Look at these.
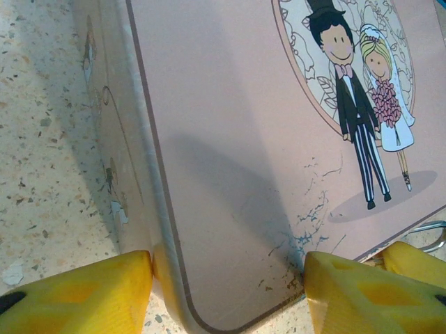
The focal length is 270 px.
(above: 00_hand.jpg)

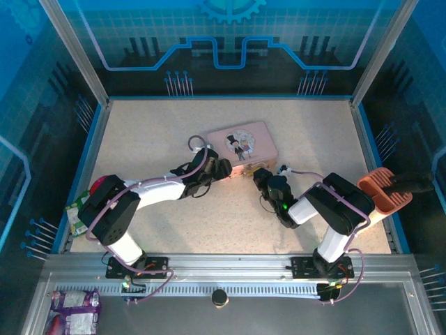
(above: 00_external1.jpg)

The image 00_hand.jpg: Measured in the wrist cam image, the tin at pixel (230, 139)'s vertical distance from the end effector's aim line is 4 centimeters up.
